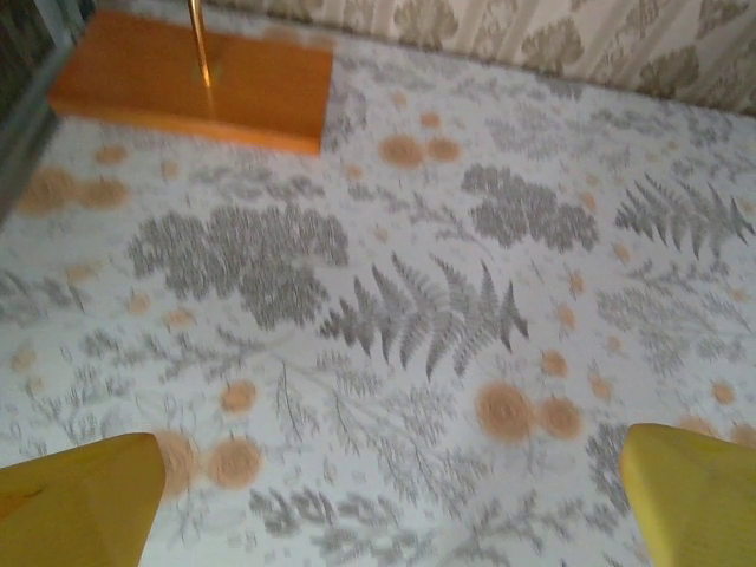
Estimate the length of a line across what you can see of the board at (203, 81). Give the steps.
Actual size ≈ 21.1 cm
Edge pixels: (69, 59), (326, 102)
Size in the image = √((326 − 69)² + (102 − 59)²) = 261 px
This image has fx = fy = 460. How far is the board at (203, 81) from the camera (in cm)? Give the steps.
Distance from the camera = focal length × actual size ÷ size in the image = 460 × 21.1 ÷ 261 = 37.2 cm
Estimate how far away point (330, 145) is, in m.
0.400
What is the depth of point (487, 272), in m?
0.365
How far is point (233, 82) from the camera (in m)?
0.394
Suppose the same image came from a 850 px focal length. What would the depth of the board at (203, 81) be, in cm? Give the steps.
Distance from the camera = focal length × actual size ÷ size in the image = 850 × 21.1 ÷ 261 = 68.7 cm
